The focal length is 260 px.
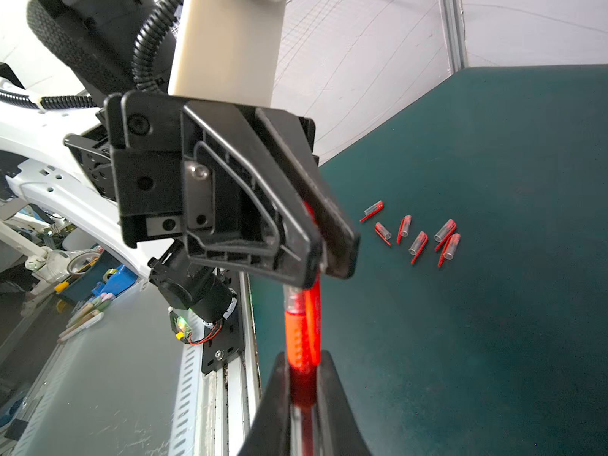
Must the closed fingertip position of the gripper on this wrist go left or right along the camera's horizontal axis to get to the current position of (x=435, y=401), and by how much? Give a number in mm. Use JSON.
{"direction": "right", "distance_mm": 120}

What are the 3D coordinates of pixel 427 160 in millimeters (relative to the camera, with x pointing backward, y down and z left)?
(-487, -119, -233)

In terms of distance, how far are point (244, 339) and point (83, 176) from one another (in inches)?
11.34

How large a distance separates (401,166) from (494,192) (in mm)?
178

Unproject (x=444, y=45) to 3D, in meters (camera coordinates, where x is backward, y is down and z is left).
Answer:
(-0.681, -0.454, -0.374)

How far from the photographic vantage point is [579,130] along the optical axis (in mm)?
373

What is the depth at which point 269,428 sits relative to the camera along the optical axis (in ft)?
0.206

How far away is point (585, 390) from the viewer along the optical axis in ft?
0.664

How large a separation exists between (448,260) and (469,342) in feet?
0.326

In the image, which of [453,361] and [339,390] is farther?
[453,361]

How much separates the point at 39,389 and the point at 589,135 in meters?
1.097

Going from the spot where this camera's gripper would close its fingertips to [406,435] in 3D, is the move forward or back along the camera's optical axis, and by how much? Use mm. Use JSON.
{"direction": "forward", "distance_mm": 135}

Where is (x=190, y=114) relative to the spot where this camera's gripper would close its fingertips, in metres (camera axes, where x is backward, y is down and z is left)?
(-0.016, -0.096, 0.049)

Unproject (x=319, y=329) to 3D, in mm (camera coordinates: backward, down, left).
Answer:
(-85, 31, -5)

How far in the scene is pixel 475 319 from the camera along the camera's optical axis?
26.9cm

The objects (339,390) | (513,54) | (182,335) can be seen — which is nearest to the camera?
(339,390)

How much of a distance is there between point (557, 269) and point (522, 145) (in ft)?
0.742

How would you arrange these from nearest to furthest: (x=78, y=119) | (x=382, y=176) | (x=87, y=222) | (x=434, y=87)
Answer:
(x=78, y=119) → (x=87, y=222) → (x=382, y=176) → (x=434, y=87)

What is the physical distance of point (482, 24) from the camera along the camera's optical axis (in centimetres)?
59.7

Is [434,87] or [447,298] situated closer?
[447,298]

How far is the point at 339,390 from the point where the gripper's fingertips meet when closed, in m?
0.024

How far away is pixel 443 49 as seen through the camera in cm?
68.3

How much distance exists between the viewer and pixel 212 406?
0.334 meters

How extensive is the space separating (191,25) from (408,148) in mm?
518

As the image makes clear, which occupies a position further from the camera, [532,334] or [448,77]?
[448,77]

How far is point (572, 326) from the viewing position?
0.231 metres

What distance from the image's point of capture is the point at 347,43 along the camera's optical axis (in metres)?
0.606
